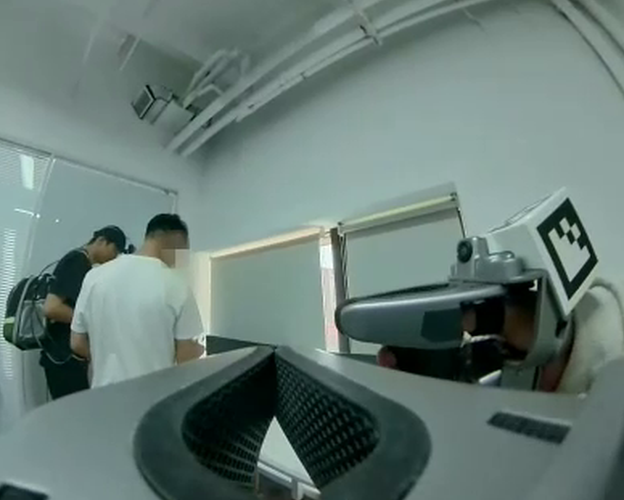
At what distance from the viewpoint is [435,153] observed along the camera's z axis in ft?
3.873

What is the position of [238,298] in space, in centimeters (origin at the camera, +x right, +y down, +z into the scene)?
(-63.3, 43.1, 204.3)

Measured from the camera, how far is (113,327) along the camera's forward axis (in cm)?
68.7

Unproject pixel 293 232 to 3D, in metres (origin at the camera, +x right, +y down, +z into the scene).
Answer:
(-0.129, -0.126, 1.712)

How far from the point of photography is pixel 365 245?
1511 mm

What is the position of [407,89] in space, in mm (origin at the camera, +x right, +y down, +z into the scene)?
(619, -975, 1298)

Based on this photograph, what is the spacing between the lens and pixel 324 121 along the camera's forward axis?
5.356 feet

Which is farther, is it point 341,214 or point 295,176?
point 295,176

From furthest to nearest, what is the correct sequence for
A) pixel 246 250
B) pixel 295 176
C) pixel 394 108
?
pixel 246 250
pixel 295 176
pixel 394 108

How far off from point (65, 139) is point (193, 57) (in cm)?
154.5

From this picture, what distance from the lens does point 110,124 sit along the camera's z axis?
64.41 inches

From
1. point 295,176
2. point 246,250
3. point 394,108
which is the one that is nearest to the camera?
point 394,108

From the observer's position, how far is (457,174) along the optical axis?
1.105 meters

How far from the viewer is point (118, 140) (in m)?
1.713

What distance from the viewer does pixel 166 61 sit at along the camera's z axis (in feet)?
6.456

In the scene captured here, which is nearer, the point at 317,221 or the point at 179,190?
the point at 317,221

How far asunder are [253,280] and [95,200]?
5.054ft

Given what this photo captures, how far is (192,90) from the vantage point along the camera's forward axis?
182.6cm

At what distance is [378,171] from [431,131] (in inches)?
14.58

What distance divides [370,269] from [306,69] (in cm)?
141.1

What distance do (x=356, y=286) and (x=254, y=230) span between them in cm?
89.2

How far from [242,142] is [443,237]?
1.943m
